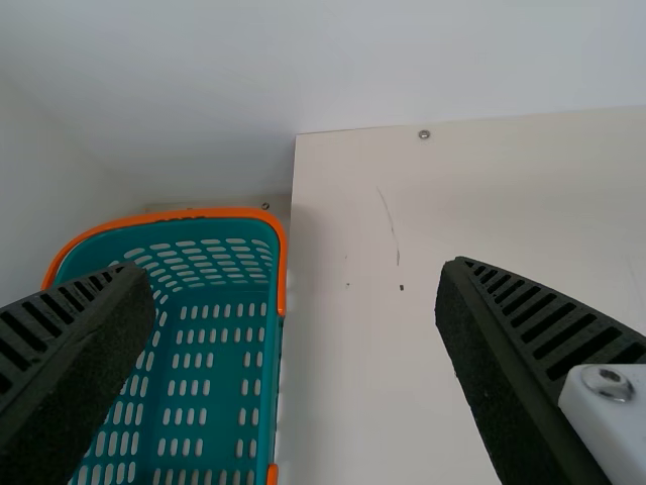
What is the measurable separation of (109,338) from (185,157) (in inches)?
21.31

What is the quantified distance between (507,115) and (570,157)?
3.62 inches

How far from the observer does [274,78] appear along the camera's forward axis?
18.25 inches

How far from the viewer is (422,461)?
1.142 ft

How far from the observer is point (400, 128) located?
0.520 meters

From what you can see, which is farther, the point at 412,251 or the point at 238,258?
the point at 238,258

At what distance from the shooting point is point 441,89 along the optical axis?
0.469 m

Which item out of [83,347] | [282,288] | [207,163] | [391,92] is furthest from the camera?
[207,163]

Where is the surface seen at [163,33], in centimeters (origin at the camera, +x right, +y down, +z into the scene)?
(-17.1, -21.6, 41.7)

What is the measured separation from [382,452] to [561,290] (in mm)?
239

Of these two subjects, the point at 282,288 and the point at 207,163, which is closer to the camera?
the point at 282,288

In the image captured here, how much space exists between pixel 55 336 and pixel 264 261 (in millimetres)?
437

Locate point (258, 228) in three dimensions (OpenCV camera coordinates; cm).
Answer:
(-7.3, -0.8, 44.8)

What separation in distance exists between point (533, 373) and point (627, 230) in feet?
1.448

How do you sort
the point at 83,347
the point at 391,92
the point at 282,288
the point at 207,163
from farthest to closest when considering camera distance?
the point at 207,163
the point at 391,92
the point at 282,288
the point at 83,347

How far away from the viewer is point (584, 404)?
0.063 m

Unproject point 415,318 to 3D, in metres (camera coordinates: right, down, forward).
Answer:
(0.095, 0.085, 0.406)

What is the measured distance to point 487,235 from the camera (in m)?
0.435

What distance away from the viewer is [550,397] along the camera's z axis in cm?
7.0

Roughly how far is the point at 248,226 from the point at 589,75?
42.7 centimetres

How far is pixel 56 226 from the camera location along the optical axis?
528mm

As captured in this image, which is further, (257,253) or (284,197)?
(284,197)

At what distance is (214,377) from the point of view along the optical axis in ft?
1.808
